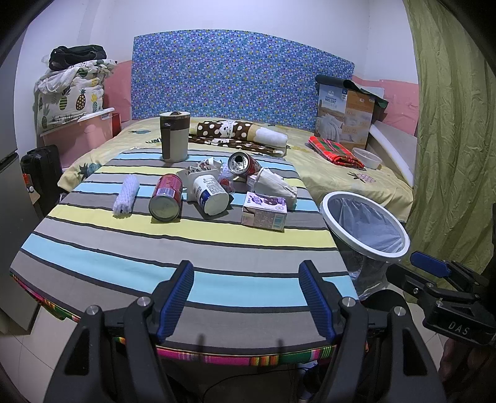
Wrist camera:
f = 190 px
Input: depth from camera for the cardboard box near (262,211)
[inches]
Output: 11.5 inches
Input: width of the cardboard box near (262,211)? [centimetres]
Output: 6.8 centimetres
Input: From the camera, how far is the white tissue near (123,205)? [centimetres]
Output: 27.3 centimetres
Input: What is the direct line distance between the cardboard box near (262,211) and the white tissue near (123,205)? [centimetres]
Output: 23.2 centimetres
